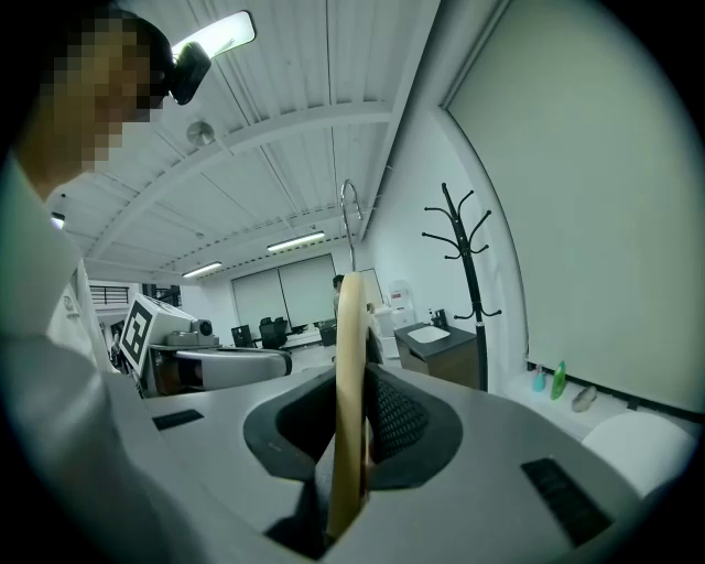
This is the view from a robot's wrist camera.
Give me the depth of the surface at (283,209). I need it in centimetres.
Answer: 270.3 centimetres
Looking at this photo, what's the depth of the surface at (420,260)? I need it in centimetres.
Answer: 188.1 centimetres
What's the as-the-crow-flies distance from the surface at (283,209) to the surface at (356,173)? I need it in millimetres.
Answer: 1421 millimetres
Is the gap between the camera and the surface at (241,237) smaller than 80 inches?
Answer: no
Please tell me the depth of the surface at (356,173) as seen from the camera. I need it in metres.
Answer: 2.185 metres
